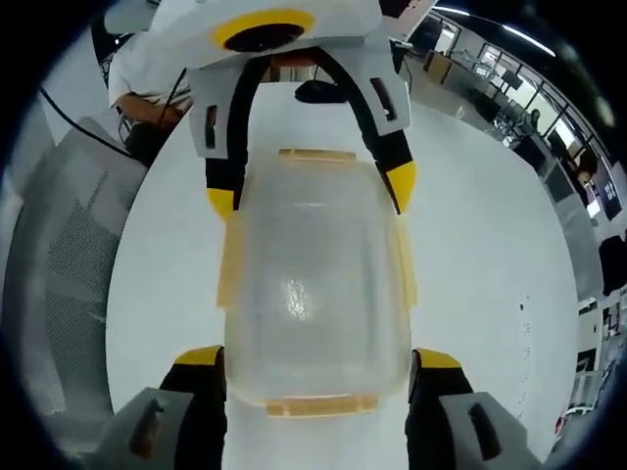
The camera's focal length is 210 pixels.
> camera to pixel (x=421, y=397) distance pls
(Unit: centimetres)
6.4 centimetres or so.
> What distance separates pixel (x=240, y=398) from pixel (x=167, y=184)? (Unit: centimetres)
About 27.2 centimetres apart.
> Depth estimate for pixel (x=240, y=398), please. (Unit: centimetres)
14.1 centimetres from the camera.
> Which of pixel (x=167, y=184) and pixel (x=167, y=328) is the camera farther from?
Pixel (x=167, y=184) lies farther out.
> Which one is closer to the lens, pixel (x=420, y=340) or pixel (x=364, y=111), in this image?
The closer one is pixel (x=364, y=111).
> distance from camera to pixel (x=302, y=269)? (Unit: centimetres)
It's roughly 17.3 centimetres from the lens.
